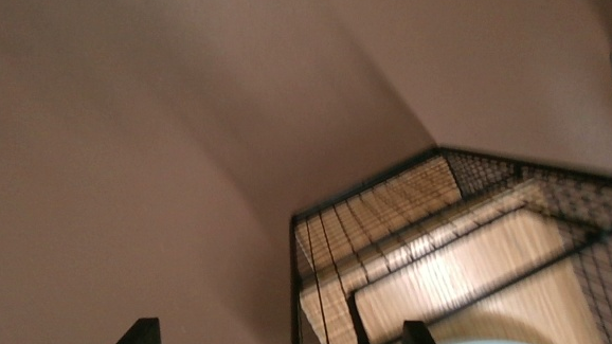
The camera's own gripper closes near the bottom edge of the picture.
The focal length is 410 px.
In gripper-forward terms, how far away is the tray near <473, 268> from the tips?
Around 78 mm.
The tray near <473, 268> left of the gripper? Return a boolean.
False
